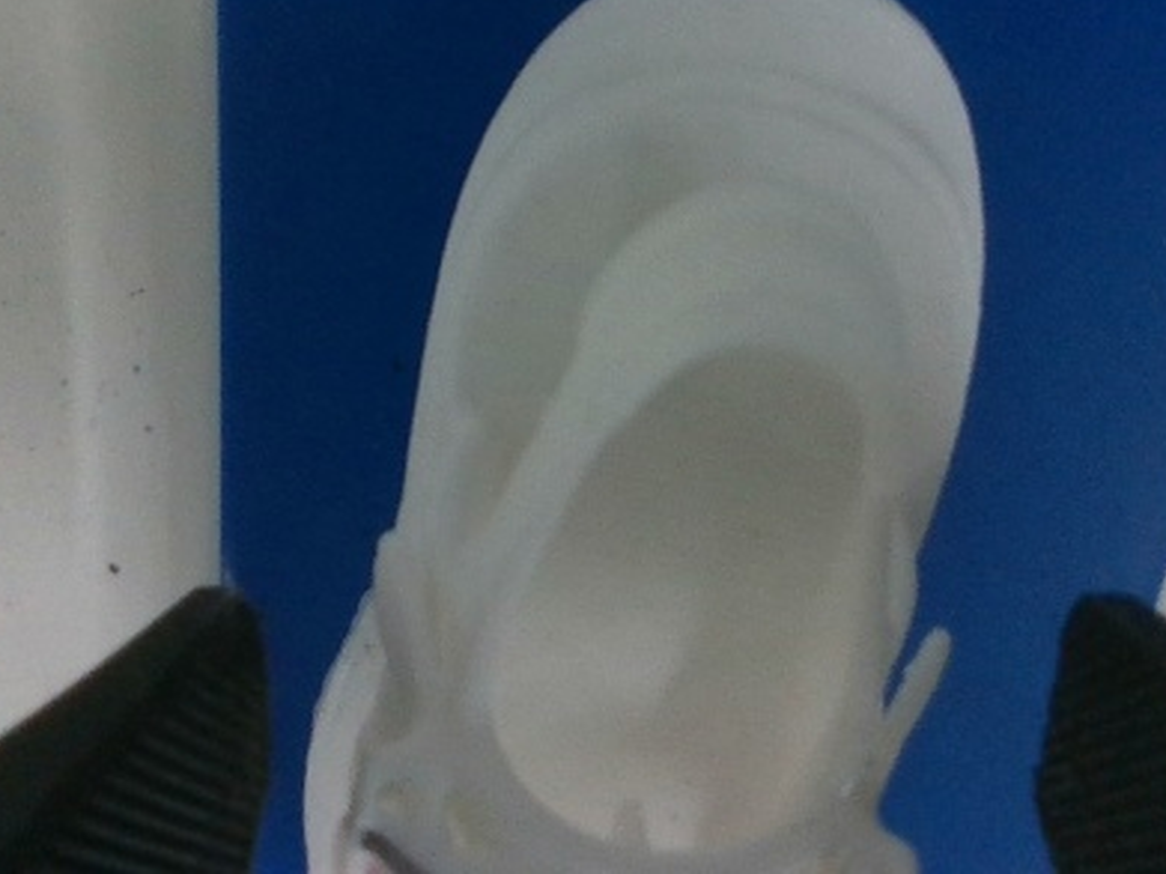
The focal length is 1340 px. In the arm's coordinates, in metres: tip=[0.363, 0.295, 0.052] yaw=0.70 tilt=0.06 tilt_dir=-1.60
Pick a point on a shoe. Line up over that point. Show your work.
Shoe: at (669, 401)
Going straight down, the gripper lands at: (641, 587)
Error right in the image: about 0.003 m
Error up in the image: about 0.020 m
Image right, in the arm's axes = (cos(yaw), sin(yaw)) = (cos(0.70), sin(0.70)) = (0.765, 0.644)
Image up, in the arm's axes = (-sin(yaw), cos(yaw)) = (-0.644, 0.765)
Move = error right * image right + error up * image up = 0.003 * (0.765, 0.644) + 0.020 * (-0.644, 0.765) = (-0.011, 0.017) m
New position = tip + move = (0.363, 0.295) + (-0.011, 0.017) = (0.352, 0.312) m
Distance to move = sqrt((-0.011)^2 + 0.017^2) = 0.02025 m
Lined up already (within 0.02 m)? 0.02025 >= 0.02, so no
